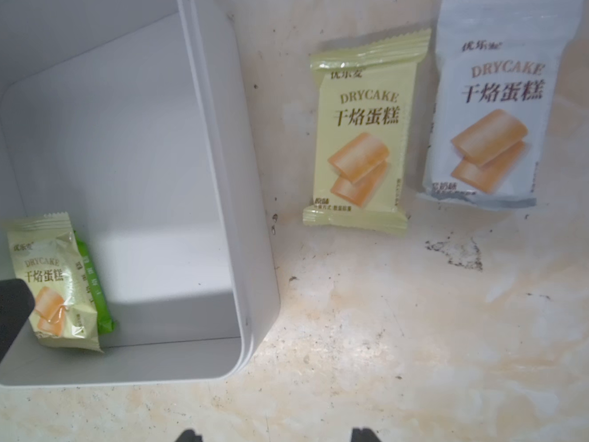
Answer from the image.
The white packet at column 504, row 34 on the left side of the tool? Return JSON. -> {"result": false}
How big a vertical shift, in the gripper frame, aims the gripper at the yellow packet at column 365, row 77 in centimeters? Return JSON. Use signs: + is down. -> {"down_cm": -9.7}
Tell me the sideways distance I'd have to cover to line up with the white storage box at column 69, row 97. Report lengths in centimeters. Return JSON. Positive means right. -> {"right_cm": -13.7}
